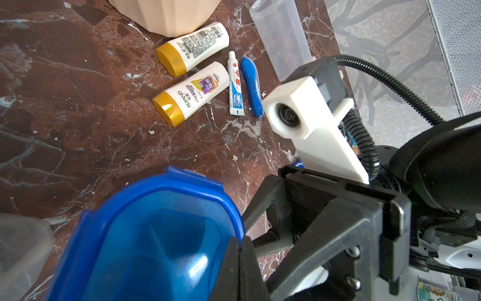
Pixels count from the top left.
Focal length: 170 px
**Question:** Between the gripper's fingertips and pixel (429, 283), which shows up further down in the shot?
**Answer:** Pixel (429, 283)

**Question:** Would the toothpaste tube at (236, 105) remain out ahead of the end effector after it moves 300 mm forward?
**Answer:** No

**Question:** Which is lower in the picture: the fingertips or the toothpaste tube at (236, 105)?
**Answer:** The fingertips

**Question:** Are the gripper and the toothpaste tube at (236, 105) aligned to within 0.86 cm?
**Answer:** No

